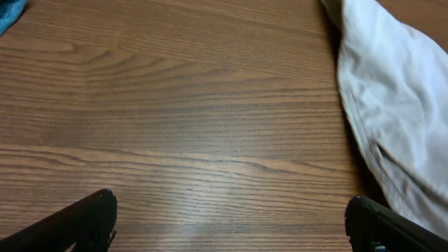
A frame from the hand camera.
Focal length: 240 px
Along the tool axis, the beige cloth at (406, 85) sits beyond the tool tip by 265 mm.
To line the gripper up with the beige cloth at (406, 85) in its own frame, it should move 252 mm right and 40 mm down.
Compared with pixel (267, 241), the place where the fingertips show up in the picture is higher.
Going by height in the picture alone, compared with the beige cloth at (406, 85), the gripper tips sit lower.
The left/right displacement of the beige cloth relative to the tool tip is 252 mm right.
